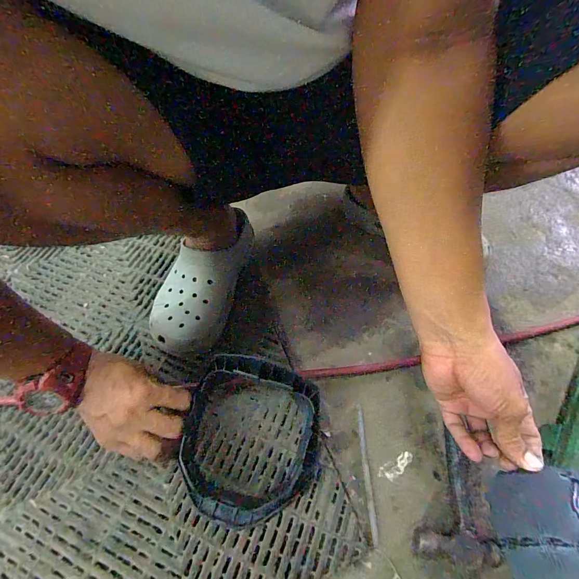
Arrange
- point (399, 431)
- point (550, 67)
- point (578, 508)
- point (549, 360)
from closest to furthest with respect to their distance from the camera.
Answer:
point (550, 67)
point (578, 508)
point (399, 431)
point (549, 360)

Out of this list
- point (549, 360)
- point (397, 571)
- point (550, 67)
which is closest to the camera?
point (550, 67)

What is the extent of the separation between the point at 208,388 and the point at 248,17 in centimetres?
40.4

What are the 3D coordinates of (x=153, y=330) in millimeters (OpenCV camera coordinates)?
(-200, 61, 473)

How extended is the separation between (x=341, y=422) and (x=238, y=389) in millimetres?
151

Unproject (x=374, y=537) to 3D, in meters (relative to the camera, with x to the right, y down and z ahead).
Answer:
(0.098, 0.285, 0.370)

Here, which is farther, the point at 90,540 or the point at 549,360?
the point at 549,360

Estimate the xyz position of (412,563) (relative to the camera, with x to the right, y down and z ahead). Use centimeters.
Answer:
(13.8, 30.8, 36.0)

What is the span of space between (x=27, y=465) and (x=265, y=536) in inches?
12.75

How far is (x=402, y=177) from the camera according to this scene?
0.259m

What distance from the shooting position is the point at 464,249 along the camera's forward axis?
10.65 inches

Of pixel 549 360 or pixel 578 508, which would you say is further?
pixel 549 360

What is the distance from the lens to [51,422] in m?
0.447

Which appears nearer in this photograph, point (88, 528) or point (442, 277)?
point (442, 277)

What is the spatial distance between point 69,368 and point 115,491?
0.588 ft

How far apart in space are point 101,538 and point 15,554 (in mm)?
98

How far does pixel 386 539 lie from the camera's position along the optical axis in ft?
1.213

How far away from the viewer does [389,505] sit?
39.1 centimetres

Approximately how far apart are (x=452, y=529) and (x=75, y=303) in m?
0.635

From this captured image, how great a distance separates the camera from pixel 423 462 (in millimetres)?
415

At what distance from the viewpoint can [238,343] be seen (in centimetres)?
48.6

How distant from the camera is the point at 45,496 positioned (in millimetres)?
399

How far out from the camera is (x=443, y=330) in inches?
11.38
